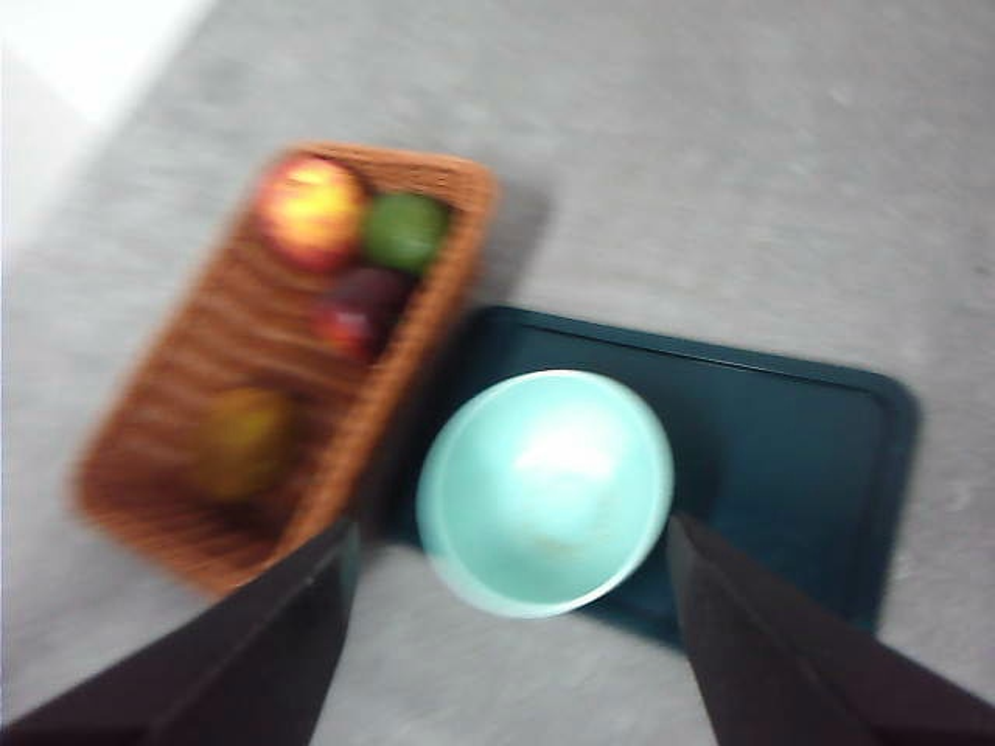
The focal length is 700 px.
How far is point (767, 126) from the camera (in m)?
0.461
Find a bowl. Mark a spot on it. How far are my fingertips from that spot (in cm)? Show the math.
Where the fingertips would meet: pixel (515, 539), depth ≈ 12.3 cm
Bowl: pixel (546, 491), depth ≈ 39.7 cm
Ahead = object depth − fingertip depth = 39.7 − 12.3 = 27.4 cm
Right of the fingertips ≈ 2.0 cm
Down from the fingertips ≈ 3.9 cm
Total distance = √(ahead² + right² + down²) = √(27.4² + 2.0² + 3.9²) = 27.7 cm
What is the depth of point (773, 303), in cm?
40.6
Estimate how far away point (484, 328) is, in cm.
46.2
